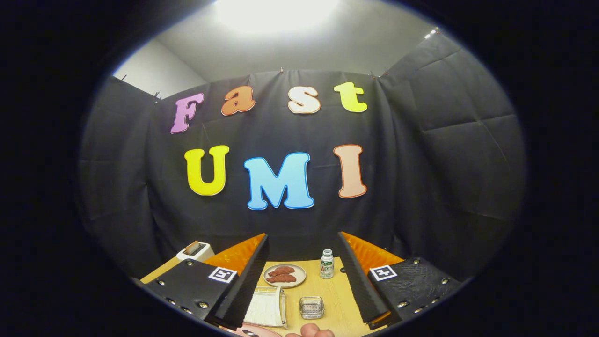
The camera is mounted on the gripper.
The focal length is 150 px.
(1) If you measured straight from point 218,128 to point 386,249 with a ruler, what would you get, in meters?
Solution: approx. 1.313 meters
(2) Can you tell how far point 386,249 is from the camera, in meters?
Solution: approx. 0.777 meters
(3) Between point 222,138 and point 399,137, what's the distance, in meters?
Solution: approx. 0.975 meters
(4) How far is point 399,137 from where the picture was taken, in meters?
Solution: approx. 0.723 meters
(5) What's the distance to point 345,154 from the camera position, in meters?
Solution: approx. 0.743 meters
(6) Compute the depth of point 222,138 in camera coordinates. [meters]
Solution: approx. 0.718 meters
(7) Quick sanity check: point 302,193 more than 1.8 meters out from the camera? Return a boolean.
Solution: false
